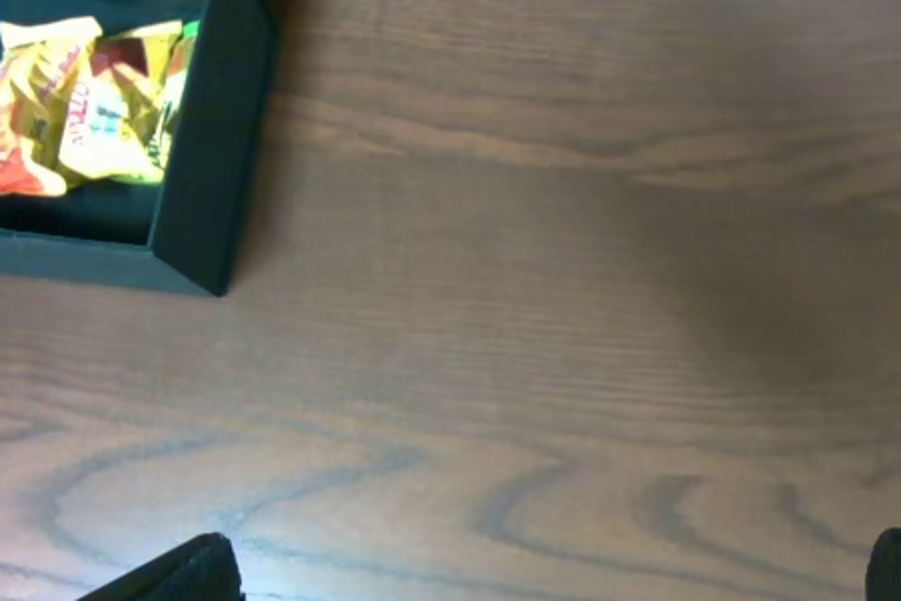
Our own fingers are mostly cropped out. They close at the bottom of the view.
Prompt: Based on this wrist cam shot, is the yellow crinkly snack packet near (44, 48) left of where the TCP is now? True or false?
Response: True.

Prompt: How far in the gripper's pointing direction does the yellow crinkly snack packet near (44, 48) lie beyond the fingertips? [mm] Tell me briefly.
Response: 308 millimetres forward.

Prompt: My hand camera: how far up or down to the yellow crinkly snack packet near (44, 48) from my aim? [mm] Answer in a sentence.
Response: Moving 73 millimetres up aligns it.

